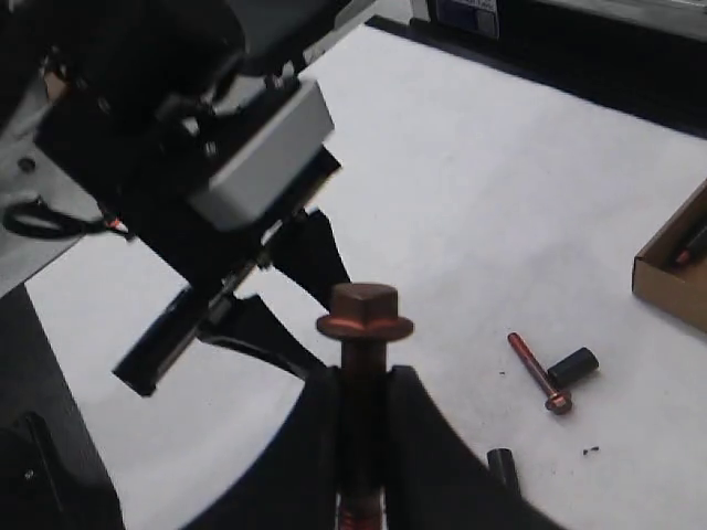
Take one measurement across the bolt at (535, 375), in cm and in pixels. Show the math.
Real size ~ 6.3 cm
Opposite edges: (513, 350), (568, 411)
Apparent size = sqrt((568 - 513)**2 + (411 - 350)**2) = 82 px
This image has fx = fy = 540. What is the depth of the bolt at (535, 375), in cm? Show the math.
Depth = focal length * real size / apparent size = 540 * 6.3 / 82 = 41.5 cm
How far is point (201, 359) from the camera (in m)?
0.535
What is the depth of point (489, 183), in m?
0.556
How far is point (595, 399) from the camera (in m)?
0.401
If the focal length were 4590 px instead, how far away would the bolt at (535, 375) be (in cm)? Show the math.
Depth = focal length * real size / apparent size = 4590 * 6.3 / 82 = 352.6 cm
